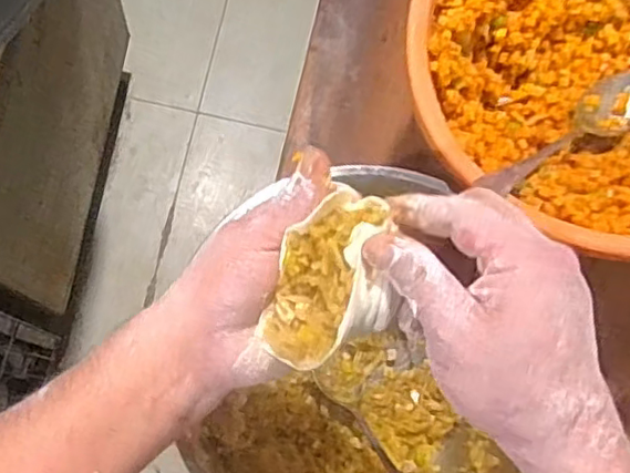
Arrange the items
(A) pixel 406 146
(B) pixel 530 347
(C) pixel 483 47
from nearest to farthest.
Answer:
(B) pixel 530 347
(C) pixel 483 47
(A) pixel 406 146

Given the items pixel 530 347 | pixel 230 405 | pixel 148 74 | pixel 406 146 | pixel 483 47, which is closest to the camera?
pixel 530 347

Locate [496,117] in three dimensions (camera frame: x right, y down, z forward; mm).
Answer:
(139, -94, 567)

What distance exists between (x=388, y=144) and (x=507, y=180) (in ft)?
0.53

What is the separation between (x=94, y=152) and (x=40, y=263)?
303 mm

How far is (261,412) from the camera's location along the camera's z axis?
520 mm

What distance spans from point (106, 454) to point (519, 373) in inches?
8.06

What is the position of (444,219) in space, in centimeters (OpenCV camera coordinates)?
(6.0, -0.8, 33.7)

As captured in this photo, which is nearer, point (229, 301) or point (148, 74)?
point (229, 301)

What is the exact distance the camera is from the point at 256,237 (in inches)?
13.95

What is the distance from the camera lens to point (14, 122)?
824mm

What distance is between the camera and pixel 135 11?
1.57 metres

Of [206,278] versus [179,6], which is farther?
[179,6]

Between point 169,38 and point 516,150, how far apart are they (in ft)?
3.99

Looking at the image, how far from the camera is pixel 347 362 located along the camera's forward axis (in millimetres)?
565

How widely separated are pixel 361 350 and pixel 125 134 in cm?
109.0

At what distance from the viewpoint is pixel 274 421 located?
0.52 meters

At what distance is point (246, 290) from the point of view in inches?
13.65

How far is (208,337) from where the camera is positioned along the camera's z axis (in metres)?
0.35

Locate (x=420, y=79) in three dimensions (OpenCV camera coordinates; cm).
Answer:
(7.2, -11.2, 50.1)

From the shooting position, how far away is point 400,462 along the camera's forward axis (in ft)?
1.78

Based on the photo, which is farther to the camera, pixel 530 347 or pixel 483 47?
pixel 483 47

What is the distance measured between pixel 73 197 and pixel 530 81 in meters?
0.84
